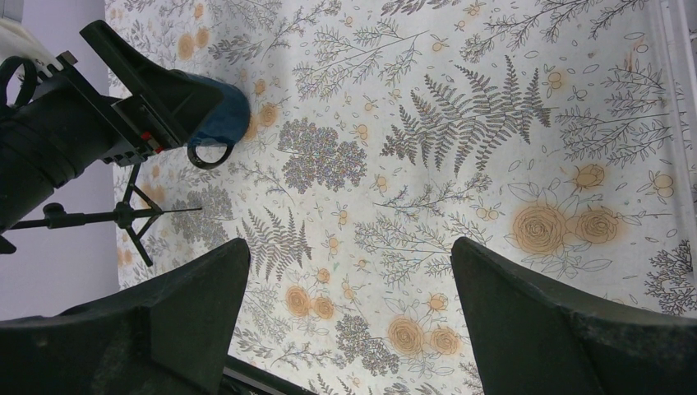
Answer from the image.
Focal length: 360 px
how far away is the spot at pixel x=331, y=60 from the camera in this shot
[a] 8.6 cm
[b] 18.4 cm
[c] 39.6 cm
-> c
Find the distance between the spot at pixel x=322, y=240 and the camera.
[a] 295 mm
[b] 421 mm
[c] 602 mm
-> b
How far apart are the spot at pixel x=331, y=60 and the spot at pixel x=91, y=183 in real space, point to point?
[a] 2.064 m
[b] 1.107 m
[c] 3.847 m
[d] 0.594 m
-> d
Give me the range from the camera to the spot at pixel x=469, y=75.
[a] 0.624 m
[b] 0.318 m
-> b
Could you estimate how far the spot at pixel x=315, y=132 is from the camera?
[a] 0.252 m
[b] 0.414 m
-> b
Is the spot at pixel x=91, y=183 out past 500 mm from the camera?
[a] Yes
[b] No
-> a
